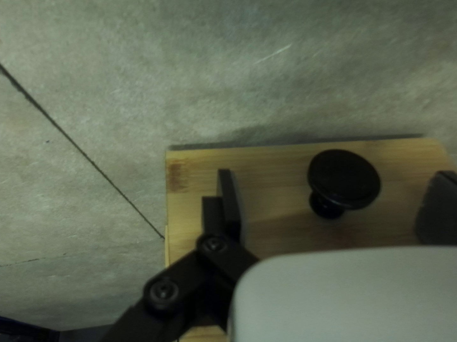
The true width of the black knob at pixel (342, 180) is 31 millimetres.
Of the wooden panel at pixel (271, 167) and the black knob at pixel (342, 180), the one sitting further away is the wooden panel.
